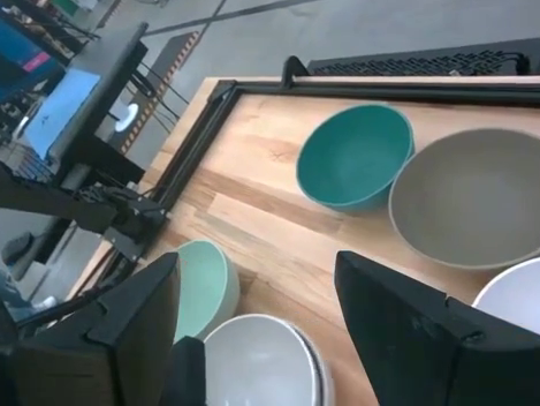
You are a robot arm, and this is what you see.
How far left or right, up or down, and forward or back must the fingertips move to reach the white bowl at (534, 295) (cm)? 24.6cm right, 12.4cm down, 16.1cm forward
Forward gap along the tool axis between gripper tips and the taupe grey bowl at (486, 194) (cm)? 26.4cm
What left-right shift would put the TCP in line with the taupe grey bowl at (486, 194) (cm)? 26.2cm right
